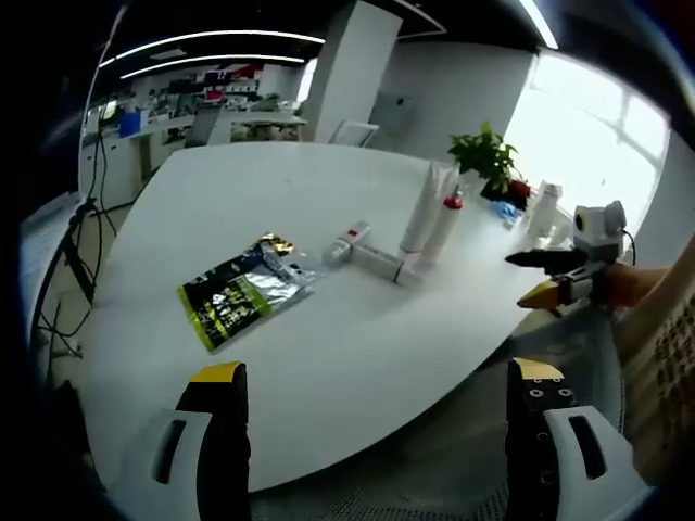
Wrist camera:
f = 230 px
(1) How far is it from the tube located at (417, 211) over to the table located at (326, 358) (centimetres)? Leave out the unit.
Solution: 24.1
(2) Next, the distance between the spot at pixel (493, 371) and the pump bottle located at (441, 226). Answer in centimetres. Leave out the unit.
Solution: 24.6
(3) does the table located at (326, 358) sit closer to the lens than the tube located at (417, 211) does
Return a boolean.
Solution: true
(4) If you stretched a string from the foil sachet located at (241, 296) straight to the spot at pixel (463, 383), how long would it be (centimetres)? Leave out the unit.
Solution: 29.6
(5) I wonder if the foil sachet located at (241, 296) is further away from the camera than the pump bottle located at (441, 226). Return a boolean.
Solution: false
